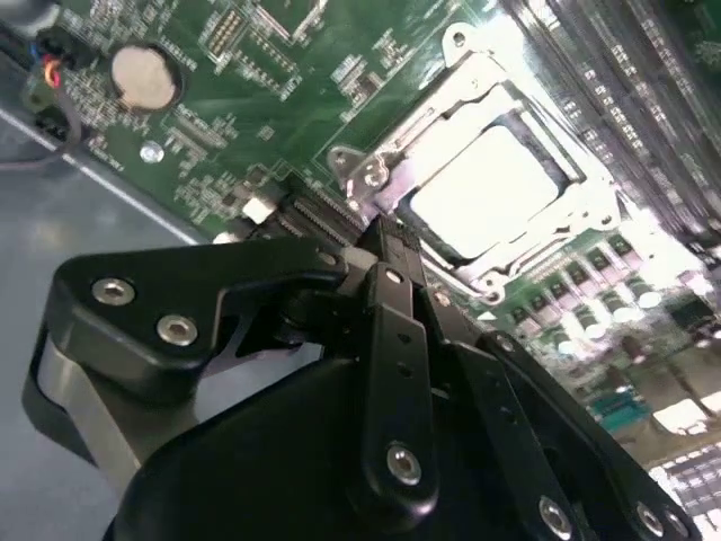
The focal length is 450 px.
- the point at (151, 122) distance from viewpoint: 16.0 centimeters
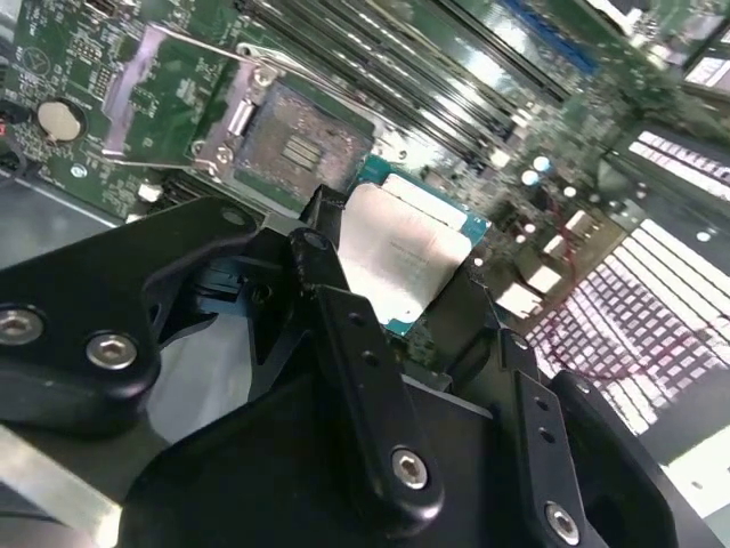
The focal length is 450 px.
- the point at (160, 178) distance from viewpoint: 23.6 centimeters
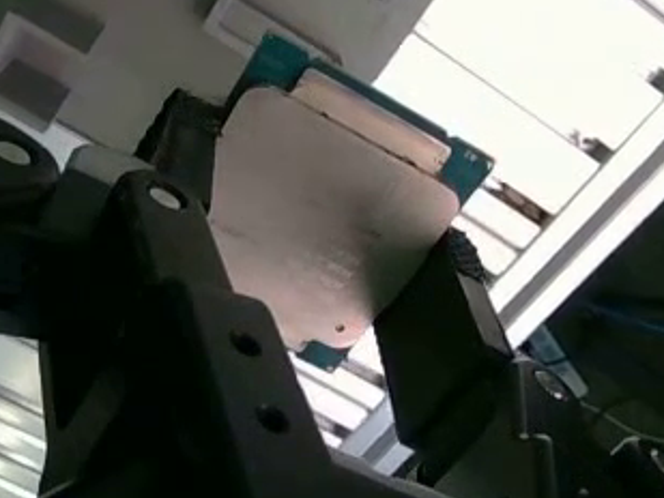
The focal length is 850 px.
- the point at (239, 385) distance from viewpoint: 8.0 centimeters
